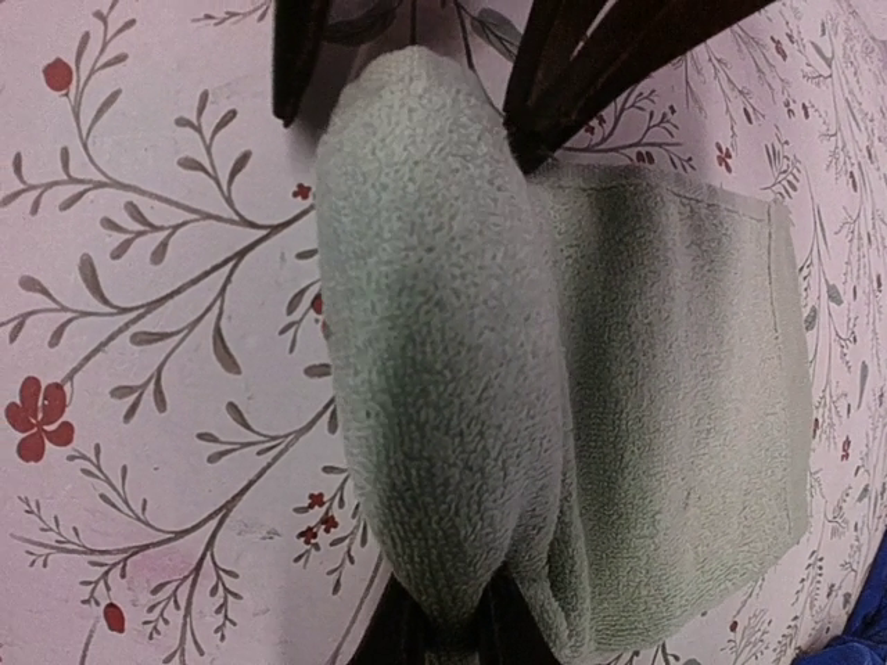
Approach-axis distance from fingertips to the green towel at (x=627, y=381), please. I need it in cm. 4.0 cm
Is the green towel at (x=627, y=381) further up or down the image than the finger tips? Up
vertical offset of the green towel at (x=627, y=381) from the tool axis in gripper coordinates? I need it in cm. Up by 2.3 cm
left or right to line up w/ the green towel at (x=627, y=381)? Right
